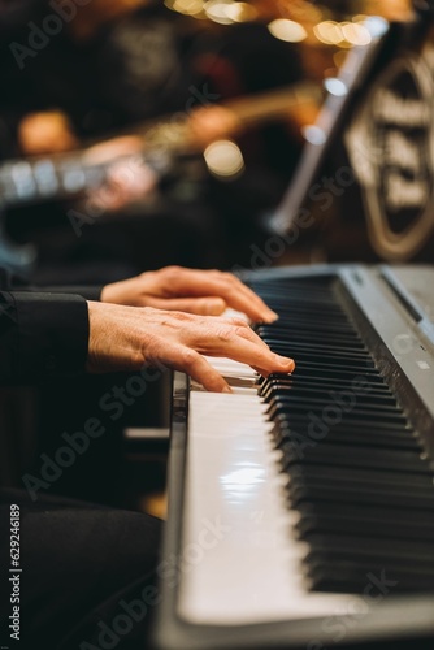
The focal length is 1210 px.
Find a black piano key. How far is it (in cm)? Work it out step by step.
Location: (350, 438)
Edge pixels: (274, 434), (421, 445)
Size in pixels = √((421 − 274)² + (445 − 434)²) = 147 px
Physical size ≈ 9.6 cm
Distance from the camera = focal length × physical size ÷ size in pixels = 1210 × 9.6 ÷ 147 = 79.0 cm
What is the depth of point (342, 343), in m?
0.97
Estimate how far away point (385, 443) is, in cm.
78.4
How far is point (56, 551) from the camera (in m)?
0.83
